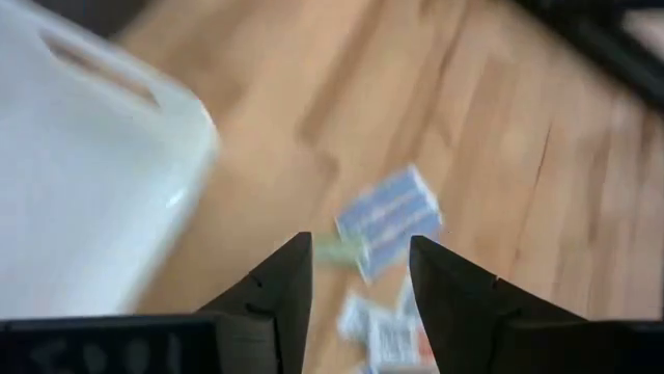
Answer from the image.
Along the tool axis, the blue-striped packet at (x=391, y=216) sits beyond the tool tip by 5.7 in.
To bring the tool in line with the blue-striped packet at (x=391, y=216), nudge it right.
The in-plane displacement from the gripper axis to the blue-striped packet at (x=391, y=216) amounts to 1.3 in right and 2.1 in down.
